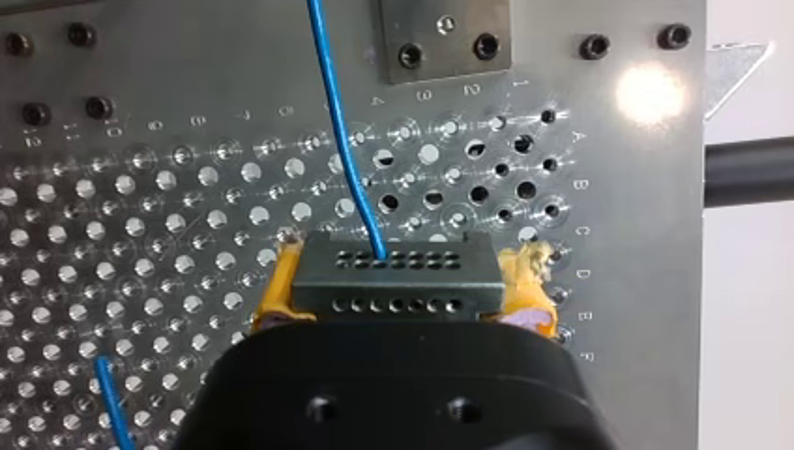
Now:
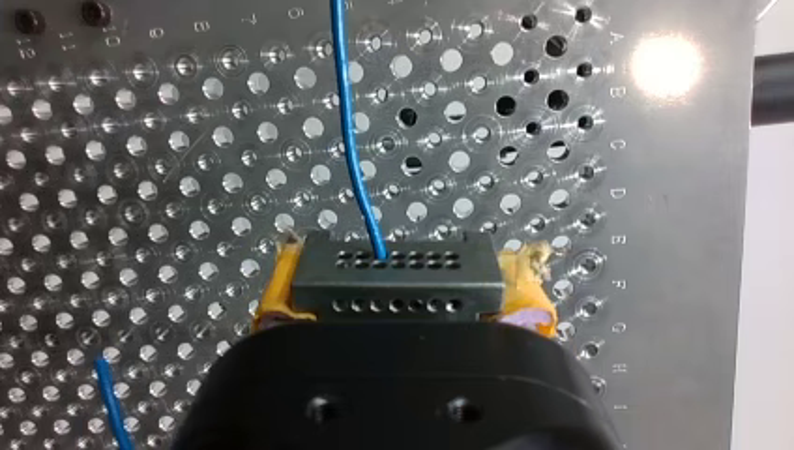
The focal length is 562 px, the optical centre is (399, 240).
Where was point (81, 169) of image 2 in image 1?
[81, 247]
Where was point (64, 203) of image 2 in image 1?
[65, 278]
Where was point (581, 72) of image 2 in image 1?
[547, 163]
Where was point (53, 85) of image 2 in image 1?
[57, 171]
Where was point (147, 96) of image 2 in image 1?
[145, 182]
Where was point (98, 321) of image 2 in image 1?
[93, 388]
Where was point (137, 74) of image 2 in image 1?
[137, 162]
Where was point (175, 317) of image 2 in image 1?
[167, 385]
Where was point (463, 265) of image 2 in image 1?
on the gripper
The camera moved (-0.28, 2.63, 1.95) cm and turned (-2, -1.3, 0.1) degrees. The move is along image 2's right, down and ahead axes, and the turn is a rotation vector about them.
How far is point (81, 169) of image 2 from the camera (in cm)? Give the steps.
Same point in image 1: (81, 247)
Lens distortion: small
Corrected for the turn = (81, 247) rotated by (2, 1.3, -0.1) degrees = (98, 228)
Parallax in y = 228 − 169 = 59 px
Pixels from centre = 228 − 240 = -12 px
Depth = (focal length × move down − pixels from centre × move ahead) ÷ parallax = (562 × 2.63 − (-12) × 1.95) ÷ 59 = (1478.06 − (-23.4)) ÷ 59 = 1501.46 ÷ 59 = 25.4 cm
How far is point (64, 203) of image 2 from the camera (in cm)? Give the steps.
Same point in image 1: (65, 278)
Lens distortion: small
Corrected for the turn = (65, 278) rotated by (2, 1.3, -0.1) degrees = (83, 259)
Parallax in y = 259 − 203 = 56 px
Pixels from centre = 259 − 240 = 19 px
Depth = (focal length × move down − pixels from centre × move ahead) ÷ parallax = (562 × 2.63 − 19 × 1.95) ÷ 56 = (1478.06 − 37.05) ÷ 56 = 1441.01 ÷ 56 = 25.7 cm
